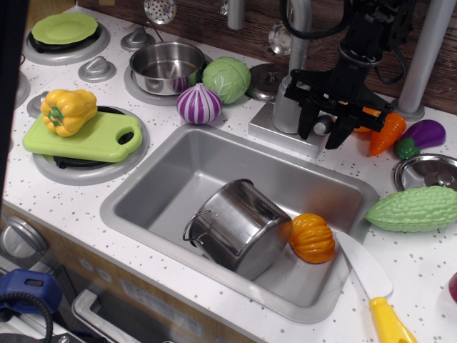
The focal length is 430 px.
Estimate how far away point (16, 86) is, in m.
0.130
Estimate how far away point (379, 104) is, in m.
0.410
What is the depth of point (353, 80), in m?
0.391
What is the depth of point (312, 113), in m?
0.428
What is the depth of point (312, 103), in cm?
42.1
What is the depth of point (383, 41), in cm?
36.2
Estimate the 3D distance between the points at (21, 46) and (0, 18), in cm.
1.0
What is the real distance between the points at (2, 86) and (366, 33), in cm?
30.5
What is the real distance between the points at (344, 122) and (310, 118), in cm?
3.3
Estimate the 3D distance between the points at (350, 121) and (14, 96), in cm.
34.2
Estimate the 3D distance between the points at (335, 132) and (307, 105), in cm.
5.3
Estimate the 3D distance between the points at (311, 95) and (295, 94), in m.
0.017
